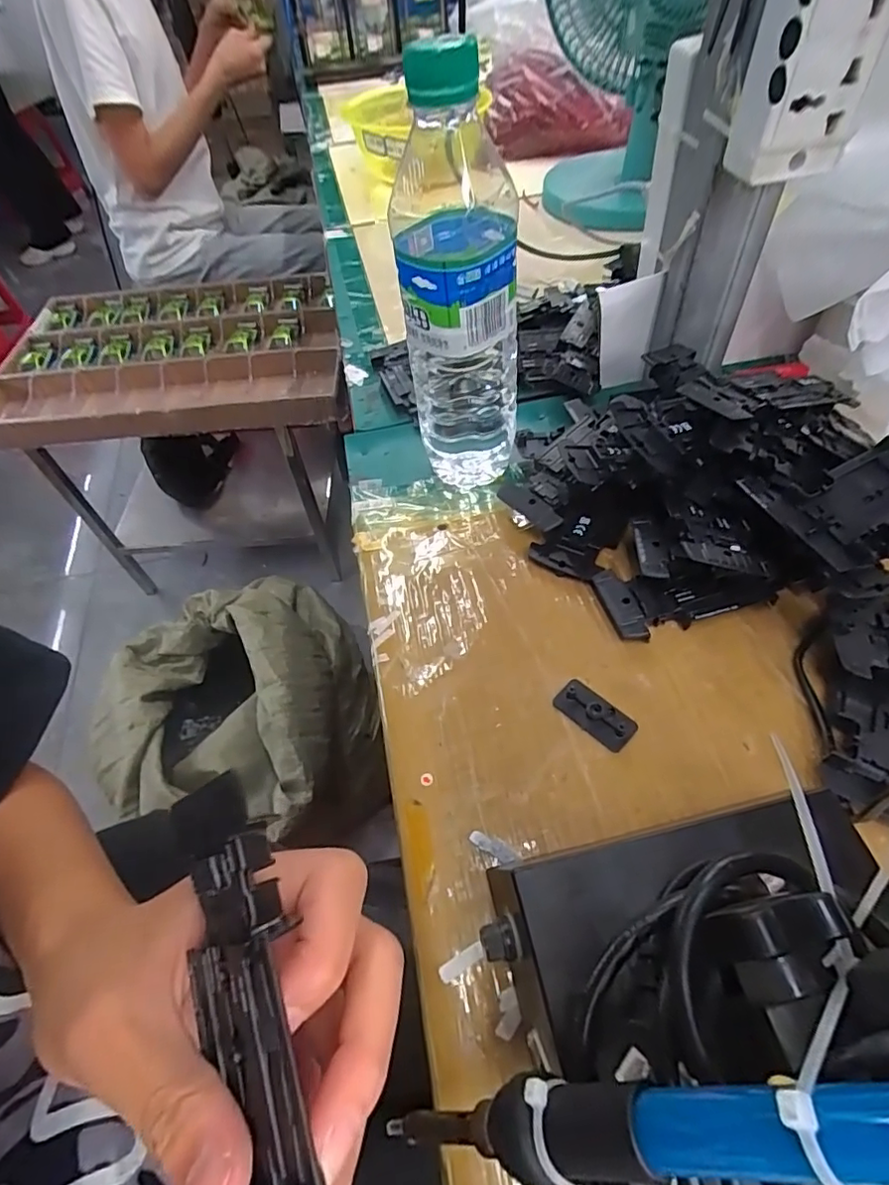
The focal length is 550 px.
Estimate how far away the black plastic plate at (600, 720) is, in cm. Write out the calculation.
Edge pixels: (560, 690), (629, 742)
Real span: about 4.4 cm
Apparent span = sqrt((629 - 560)^2 + (742 - 690)^2) = 86 px
Depth = focal length * real span / apparent span = 550 * 4.4 / 86 = 28.1 cm
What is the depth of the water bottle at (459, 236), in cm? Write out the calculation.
Edge pixels: (453, 35), (453, 489)
Real span: about 26.4 cm
Apparent span = 489 - 35 = 454 px
Depth = focal length * real span / apparent span = 550 * 26.4 / 454 = 32.0 cm
